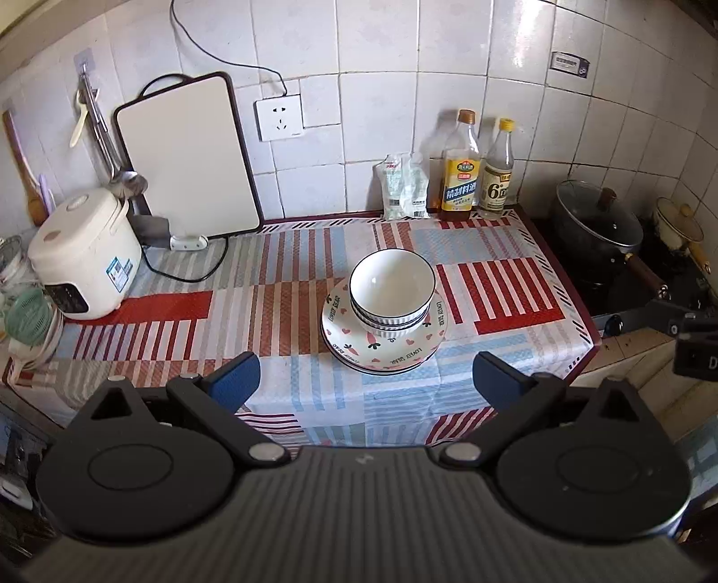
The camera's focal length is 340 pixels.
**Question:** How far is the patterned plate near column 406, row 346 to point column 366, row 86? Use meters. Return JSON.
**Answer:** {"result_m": 0.486}

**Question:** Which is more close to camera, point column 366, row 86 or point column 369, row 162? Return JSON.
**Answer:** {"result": "point column 366, row 86"}

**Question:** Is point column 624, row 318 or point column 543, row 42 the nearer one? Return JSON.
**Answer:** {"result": "point column 543, row 42"}

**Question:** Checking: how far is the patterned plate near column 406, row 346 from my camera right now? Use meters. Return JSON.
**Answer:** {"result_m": 0.512}

